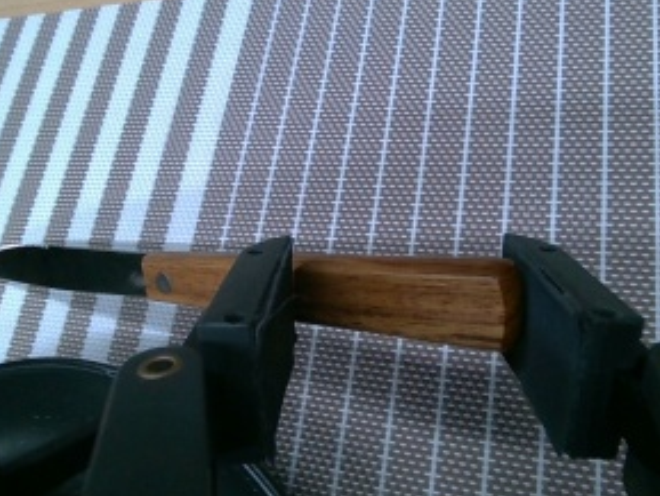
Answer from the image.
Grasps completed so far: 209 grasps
I need to know: is the wooden-handled steel knife located at (332, 289) nearer the camera than the point at (446, 147) is? Reply YES or NO. Answer: YES
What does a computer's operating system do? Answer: It manages the computer's hardware and lets other programs run on it.
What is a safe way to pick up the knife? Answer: By its handle, away from the blade.
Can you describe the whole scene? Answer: A knife with a brown wooden handle lies across the view, with black gripper jaws on either side of the handle. Beneath it is a woven grey-brown mat with pale stripes, wide on the left and thin towards the right. A dark, rounded object is partly visible at the lower left.
Which lies at the greater depth: the striped placemat located at (512, 113) or the point at (357, 270)? Answer in a sentence. Answer: The striped placemat located at (512, 113) is the farther one.
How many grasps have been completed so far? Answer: So far, 209 grasps have been completed.
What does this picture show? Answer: A gripper's black jaws are around the wooden handle of a knife above a striped woven surface.
